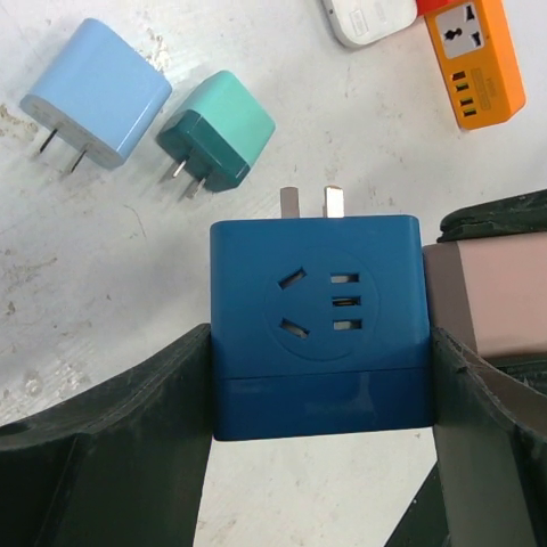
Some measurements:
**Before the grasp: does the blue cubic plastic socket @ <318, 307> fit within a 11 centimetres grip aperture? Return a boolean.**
True

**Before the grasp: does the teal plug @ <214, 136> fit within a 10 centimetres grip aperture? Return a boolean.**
True

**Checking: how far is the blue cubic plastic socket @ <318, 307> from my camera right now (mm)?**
The camera is 130 millimetres from the blue cubic plastic socket @ <318, 307>.

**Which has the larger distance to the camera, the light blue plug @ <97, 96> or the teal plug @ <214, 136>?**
The teal plug is farther.

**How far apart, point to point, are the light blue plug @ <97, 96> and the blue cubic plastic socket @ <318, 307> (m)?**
Somewhere around 0.138 metres.

